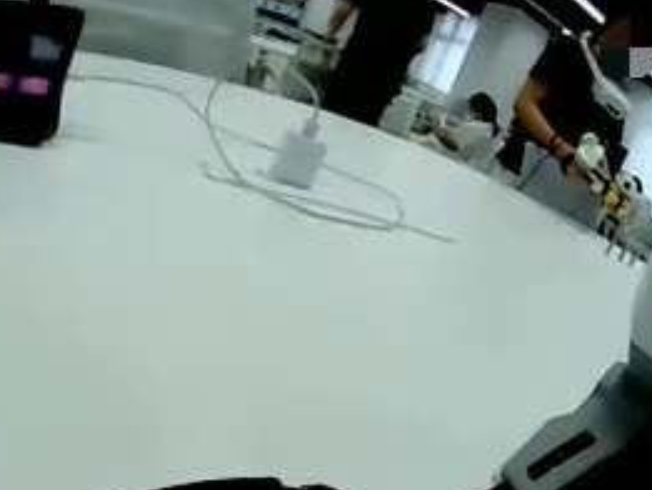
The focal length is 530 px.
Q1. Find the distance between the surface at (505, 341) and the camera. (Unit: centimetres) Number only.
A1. 43

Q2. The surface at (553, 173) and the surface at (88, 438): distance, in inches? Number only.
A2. 61

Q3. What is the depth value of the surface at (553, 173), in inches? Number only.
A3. 59

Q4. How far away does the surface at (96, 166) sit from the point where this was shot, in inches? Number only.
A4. 16

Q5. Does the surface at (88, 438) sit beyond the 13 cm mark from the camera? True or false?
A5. true

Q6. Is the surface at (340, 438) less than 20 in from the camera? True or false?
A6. true

